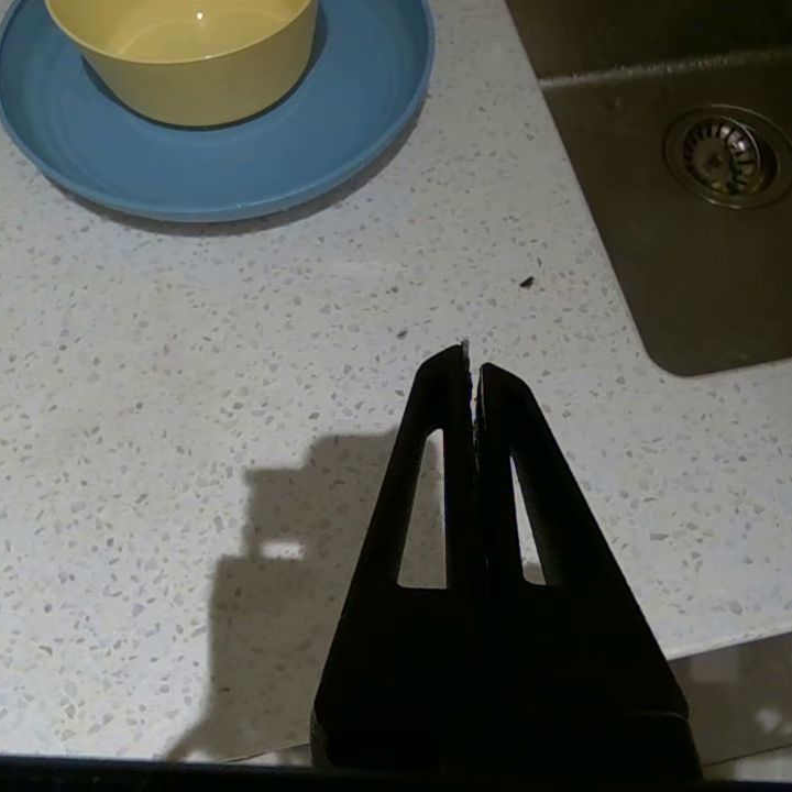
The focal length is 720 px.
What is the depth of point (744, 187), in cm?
60.9
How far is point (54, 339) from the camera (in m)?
0.289
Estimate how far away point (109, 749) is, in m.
0.231
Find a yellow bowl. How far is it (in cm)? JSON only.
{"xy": [211, 75], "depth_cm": 29.7}
